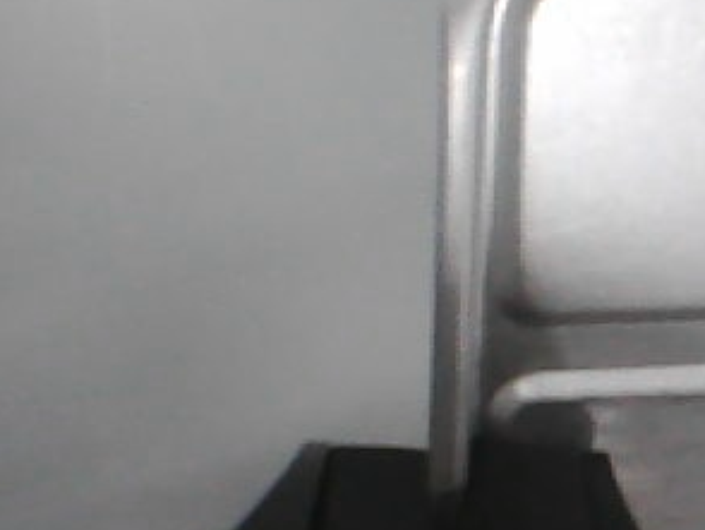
Give me the range from the camera to point [660, 516]. -> 13 centimeters
Depth reading at point [641, 46]? -> 12 centimeters
Could you estimate how far point [499, 478] is from the camera? -> 11 centimeters
how far is point [483, 512] from point [607, 111] in real life -> 5 centimeters
What's the depth to point [483, 512]? -> 10 centimeters
Under 20 centimeters from the camera, point [475, 159]? Yes or no? -> Yes
